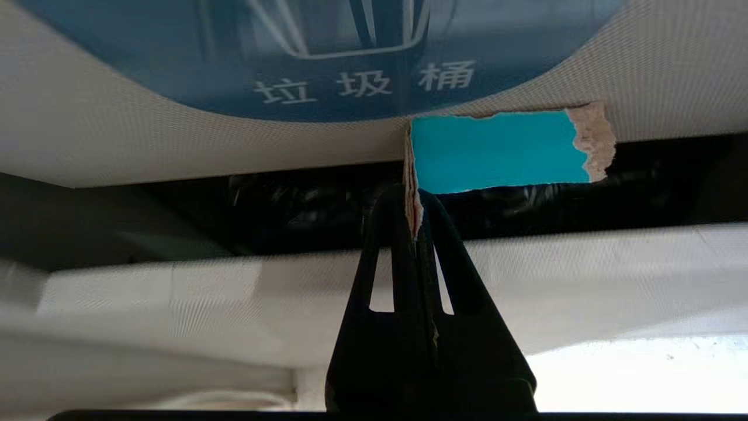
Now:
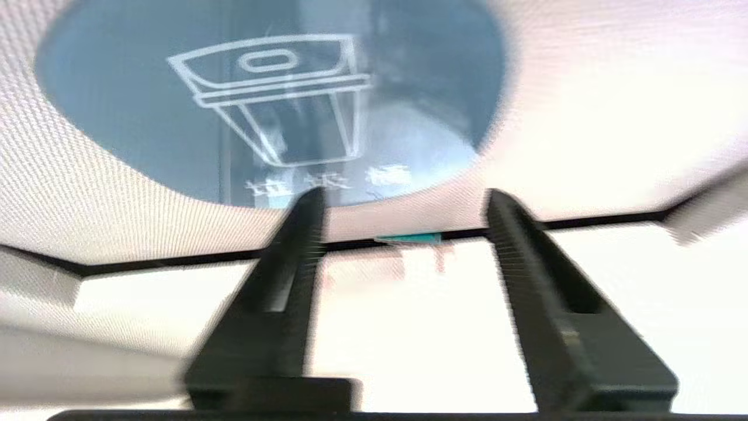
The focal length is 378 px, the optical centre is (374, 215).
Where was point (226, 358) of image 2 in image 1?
on the gripper
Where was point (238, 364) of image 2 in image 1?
on the gripper
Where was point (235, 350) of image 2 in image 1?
on the gripper
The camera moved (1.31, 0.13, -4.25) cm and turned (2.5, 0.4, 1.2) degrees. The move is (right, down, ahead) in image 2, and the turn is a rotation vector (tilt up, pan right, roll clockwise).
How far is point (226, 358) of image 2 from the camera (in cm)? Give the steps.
In image 1: it moves with the camera, so can't triangulate
Depth by eye ≈ 7.2 cm
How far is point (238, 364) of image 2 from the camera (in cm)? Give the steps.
In image 1: it moves with the camera, so can't triangulate
Depth by eye ≈ 7.1 cm
